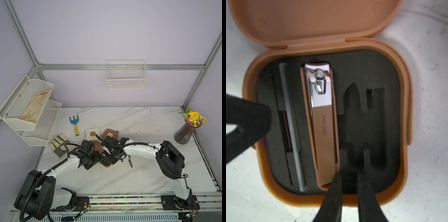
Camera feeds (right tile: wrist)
approach-axis distance from fingertips to the grey file at [291, 125]: 0.4 in
pre-approach fingertip alignment for the grey file at [291, 125]: 1.6 in left, 1.5 in up
gripper tip distance to the open brown case at [307, 200]: 1.4 in
pre-approach fingertip alignment for the bronze clipper at [325, 125]: 0.6 in left, 1.6 in up
